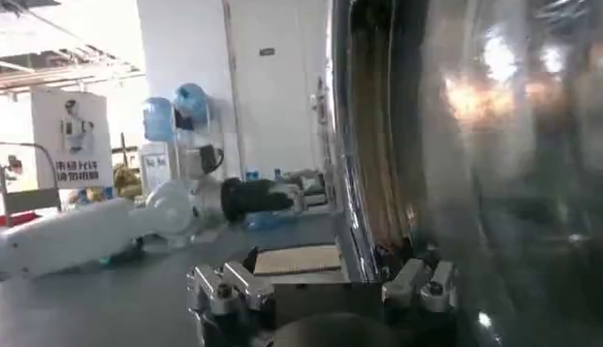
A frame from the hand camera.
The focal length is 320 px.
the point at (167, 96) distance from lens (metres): 3.80
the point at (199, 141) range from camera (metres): 3.78
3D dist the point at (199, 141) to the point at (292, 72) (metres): 1.37
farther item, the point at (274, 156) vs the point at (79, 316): point at (274, 156)
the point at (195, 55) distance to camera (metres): 3.78
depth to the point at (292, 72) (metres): 3.84
